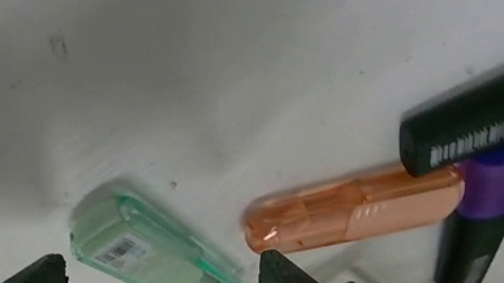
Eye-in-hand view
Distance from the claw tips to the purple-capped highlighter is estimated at thirteen centimetres.
